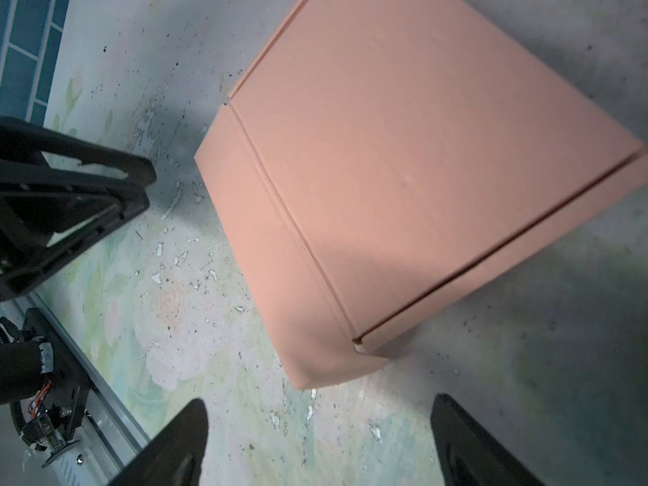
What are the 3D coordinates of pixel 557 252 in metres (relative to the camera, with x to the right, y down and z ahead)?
(0.095, 0.004, 0.116)

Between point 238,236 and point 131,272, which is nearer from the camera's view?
point 238,236

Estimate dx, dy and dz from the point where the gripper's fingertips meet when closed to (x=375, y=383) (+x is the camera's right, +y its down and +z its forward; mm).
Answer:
(31, 16, 51)

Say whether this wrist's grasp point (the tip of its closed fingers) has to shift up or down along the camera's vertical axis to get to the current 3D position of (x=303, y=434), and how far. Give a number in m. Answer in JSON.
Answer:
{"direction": "down", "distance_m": 0.053}

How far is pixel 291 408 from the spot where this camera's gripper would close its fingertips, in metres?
0.086

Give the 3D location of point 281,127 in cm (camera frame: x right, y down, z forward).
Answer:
(-2.0, -5.1, 13.3)

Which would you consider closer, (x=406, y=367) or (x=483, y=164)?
(x=483, y=164)

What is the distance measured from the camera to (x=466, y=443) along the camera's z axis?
72 mm

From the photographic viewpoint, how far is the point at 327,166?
11.7cm

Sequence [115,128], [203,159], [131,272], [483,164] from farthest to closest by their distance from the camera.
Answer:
[115,128], [131,272], [203,159], [483,164]

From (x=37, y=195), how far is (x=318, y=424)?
0.176 m

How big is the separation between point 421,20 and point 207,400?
246 millimetres

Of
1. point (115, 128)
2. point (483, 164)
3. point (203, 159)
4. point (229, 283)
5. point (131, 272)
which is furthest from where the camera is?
point (115, 128)

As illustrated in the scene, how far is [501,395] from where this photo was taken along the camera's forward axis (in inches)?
4.64

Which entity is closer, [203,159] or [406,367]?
[406,367]

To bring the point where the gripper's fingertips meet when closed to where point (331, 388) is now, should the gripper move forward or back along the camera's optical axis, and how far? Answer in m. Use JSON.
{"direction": "forward", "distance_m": 0.063}

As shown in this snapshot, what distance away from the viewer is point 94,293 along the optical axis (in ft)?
1.001

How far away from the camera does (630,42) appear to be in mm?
114

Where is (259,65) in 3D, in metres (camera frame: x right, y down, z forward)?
(-0.033, -0.085, 0.144)

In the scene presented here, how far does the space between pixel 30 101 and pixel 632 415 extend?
78.6cm

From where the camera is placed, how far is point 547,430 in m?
0.110

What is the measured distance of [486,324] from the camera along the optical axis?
0.406 feet

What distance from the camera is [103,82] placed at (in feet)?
1.146

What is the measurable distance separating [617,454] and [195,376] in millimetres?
237

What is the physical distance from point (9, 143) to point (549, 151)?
23.6 centimetres

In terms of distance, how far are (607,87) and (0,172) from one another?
24.6 centimetres

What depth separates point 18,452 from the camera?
360 mm
